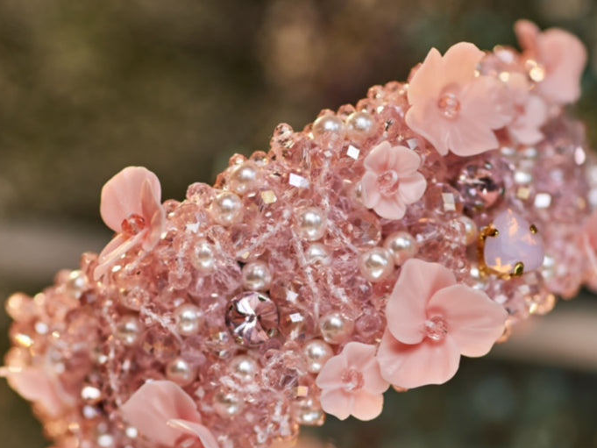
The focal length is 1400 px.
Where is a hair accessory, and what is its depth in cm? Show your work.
Location: (321, 273)
Edges: (42, 416), (584, 137)
Span in pixels = √((584 − 42)² + (416 − 137)²) = 610 px
Physical span ≈ 10.7 cm
Distance = focal length × physical span / span in pixels = 1400 × 10.7 / 610 = 24.6 cm
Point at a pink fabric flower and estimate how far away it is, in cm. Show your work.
Location: (434, 326)
Edges: (385, 377), (470, 287)
Span in pixels = √((470 − 385)² + (377 − 287)²) = 124 px
Physical span ≈ 2.1 cm
Distance = focal length × physical span / span in pixels = 1400 × 2.1 / 124 = 23.7 cm
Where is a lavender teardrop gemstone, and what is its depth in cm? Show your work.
Location: (513, 245)
Edges: (506, 209), (518, 273)
Span in pixels = √((518 − 506)² + (273 − 209)²) = 65 px
Physical span ≈ 1.2 cm
Distance = focal length × physical span / span in pixels = 1400 × 1.2 / 65 = 25.8 cm
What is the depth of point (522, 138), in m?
0.258
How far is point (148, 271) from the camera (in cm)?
24.5
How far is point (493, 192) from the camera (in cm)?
25.0
